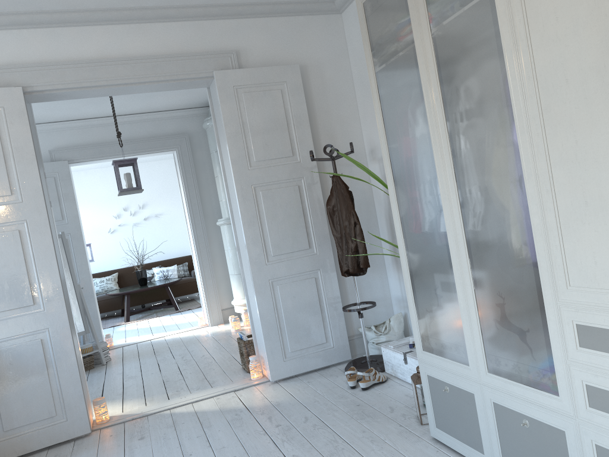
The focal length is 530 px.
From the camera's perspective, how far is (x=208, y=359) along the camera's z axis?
507 cm

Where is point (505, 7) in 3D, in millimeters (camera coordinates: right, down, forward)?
(629, -720, 1647)

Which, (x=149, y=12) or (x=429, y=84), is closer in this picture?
(x=429, y=84)

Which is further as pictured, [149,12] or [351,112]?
[351,112]

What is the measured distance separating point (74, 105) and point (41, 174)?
8.01ft

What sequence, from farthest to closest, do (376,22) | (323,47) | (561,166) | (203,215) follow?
1. (203,215)
2. (376,22)
3. (323,47)
4. (561,166)

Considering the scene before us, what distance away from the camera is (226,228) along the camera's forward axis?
6544 millimetres

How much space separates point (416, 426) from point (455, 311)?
1.83m

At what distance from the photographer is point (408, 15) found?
5.04 metres

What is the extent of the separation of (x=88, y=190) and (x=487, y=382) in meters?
9.52

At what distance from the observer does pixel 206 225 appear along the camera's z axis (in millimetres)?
6899

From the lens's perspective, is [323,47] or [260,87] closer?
[260,87]

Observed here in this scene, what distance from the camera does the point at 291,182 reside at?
4019mm

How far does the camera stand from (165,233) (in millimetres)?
10584

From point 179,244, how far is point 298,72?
284 inches

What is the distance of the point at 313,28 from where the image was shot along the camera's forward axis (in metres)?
4.19

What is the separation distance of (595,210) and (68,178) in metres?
6.05

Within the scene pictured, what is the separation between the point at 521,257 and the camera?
144 inches

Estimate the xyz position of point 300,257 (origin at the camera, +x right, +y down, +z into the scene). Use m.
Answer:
(-0.03, 0.15, 4.02)

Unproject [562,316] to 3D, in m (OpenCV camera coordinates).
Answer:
(0.81, 0.25, 1.66)

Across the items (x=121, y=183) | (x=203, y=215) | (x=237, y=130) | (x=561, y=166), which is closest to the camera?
(x=561, y=166)

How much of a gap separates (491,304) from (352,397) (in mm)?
1407

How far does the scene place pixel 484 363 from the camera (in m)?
2.09
